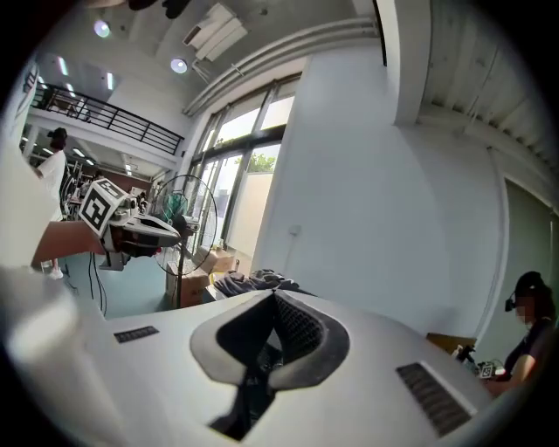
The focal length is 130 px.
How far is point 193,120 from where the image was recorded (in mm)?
3436

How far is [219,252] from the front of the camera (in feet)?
5.277

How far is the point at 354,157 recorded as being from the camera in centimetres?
94.2

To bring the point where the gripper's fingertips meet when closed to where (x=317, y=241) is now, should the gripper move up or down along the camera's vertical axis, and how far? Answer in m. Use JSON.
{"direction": "down", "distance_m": 0.084}

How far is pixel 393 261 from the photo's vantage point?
28.13 inches

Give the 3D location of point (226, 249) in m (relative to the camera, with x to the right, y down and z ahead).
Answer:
(-0.825, 0.401, 2.014)

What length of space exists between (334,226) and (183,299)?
165.6cm

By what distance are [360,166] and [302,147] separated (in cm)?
59.4

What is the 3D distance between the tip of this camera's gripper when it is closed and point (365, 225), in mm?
980

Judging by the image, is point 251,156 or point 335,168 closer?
point 335,168

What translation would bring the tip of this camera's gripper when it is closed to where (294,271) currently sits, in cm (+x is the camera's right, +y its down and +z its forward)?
(14.8, 35.5, 97.9)

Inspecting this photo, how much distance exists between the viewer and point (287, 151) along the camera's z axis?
1278 millimetres

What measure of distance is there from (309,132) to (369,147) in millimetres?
611

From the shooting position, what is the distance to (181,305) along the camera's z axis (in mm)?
1104

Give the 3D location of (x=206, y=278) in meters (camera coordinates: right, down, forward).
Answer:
(-0.826, 0.632, 1.352)

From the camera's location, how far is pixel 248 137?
2002 millimetres

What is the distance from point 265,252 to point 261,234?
0.610ft

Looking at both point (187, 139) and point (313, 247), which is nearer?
point (313, 247)

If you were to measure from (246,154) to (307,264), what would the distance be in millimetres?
1954

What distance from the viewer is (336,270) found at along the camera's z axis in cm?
91.3

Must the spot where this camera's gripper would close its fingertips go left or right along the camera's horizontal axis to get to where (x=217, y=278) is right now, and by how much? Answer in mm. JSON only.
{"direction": "left", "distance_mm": 611}

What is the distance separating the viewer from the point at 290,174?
1231 mm

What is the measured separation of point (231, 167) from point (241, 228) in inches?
47.61

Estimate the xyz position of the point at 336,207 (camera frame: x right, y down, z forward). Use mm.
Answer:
(458, -133, 979)

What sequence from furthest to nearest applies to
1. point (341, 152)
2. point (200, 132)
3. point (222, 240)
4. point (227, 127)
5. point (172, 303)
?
point (200, 132) > point (227, 127) > point (222, 240) > point (172, 303) > point (341, 152)

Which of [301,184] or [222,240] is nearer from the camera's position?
[301,184]

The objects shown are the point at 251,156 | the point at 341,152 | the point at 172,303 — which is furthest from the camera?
the point at 251,156
